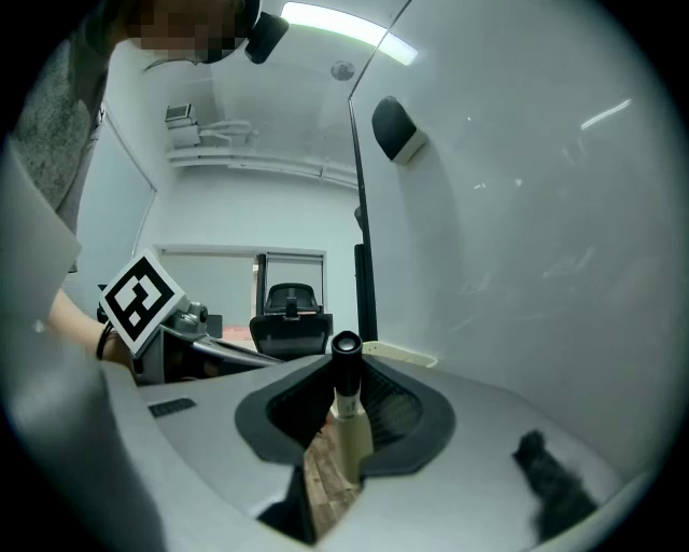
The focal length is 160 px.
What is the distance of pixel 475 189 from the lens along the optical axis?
0.103 meters

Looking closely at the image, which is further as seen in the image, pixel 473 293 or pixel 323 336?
pixel 323 336

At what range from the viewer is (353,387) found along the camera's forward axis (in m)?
0.095

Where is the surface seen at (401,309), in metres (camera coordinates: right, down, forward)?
(0.066, 0.041, 0.193)

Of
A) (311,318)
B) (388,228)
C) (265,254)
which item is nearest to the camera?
(388,228)

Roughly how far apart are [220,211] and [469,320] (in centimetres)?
248.7

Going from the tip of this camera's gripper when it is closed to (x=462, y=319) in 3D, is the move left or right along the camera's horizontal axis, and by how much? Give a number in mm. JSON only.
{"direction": "right", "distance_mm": 104}

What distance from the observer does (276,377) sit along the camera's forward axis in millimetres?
68

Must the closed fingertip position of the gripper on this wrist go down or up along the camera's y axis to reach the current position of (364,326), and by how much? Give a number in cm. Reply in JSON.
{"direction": "down", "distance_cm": 2.8}

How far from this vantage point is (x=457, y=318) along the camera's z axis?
123 mm

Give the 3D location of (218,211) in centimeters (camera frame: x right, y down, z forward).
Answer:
(-164.7, -82.6, 167.4)

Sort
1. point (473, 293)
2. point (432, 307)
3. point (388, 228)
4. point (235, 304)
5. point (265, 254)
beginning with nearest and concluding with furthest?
point (473, 293) < point (432, 307) < point (388, 228) < point (235, 304) < point (265, 254)

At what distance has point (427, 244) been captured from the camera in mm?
155

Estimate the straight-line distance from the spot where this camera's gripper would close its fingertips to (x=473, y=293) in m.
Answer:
0.114

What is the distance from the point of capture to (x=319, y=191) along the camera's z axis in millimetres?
2214

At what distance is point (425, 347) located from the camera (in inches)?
5.99

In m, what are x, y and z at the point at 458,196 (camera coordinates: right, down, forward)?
(0.098, -0.071, 0.119)

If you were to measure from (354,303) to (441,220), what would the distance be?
2.029 meters

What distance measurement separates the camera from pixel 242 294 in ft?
5.728

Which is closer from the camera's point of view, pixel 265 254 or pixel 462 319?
pixel 462 319

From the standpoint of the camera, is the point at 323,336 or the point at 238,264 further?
the point at 238,264

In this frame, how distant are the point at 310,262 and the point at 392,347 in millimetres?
2021

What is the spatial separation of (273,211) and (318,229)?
0.630m

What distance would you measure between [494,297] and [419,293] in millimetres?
78

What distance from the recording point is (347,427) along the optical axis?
105 millimetres

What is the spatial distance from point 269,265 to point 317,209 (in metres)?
1.000

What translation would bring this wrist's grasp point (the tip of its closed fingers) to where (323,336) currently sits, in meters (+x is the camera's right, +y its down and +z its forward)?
(-0.154, 0.357, 0.954)
